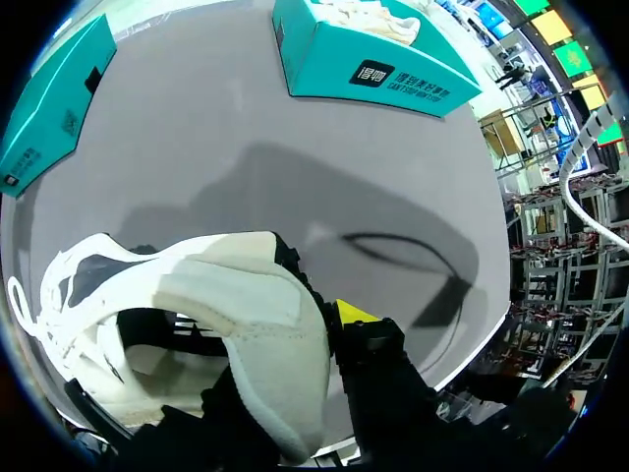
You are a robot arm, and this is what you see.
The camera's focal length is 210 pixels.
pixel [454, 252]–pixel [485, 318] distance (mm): 265
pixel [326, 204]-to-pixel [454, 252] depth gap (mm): 76
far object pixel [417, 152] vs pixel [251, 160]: pixel [417, 152]
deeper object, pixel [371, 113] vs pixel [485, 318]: pixel [485, 318]
